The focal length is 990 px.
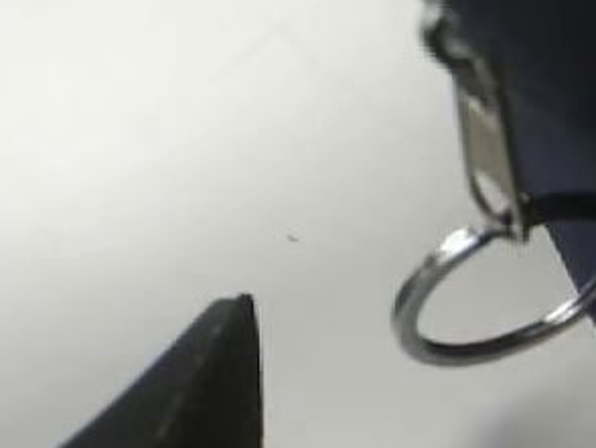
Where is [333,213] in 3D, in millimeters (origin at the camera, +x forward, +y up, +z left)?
(198, 2, -7)

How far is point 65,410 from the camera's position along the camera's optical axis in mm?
200

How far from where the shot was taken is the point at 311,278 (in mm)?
193

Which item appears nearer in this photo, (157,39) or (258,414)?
(258,414)

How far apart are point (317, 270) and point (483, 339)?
0.037m

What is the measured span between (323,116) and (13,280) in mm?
74

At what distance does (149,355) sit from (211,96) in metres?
0.063

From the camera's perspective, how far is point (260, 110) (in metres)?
0.222

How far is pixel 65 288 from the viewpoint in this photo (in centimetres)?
21.7

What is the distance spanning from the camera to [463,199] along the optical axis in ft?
0.612

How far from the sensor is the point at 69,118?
0.245 meters

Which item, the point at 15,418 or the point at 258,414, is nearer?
the point at 258,414

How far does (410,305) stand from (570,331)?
0.096 ft

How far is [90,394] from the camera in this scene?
20.0 centimetres

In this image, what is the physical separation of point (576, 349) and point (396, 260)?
0.040m

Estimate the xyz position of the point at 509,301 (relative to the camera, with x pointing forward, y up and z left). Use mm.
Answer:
(173, -14, -37)

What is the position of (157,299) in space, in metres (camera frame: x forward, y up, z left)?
(0.206, -0.015, 0.027)

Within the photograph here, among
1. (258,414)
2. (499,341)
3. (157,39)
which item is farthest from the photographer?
(157,39)

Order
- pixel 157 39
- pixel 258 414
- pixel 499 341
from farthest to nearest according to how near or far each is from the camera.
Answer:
pixel 157 39
pixel 499 341
pixel 258 414

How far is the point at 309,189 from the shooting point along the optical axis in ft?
0.671

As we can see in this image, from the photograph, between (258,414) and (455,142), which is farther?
(455,142)

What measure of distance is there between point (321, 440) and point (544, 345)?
0.041m

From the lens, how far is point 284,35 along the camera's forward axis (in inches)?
9.12
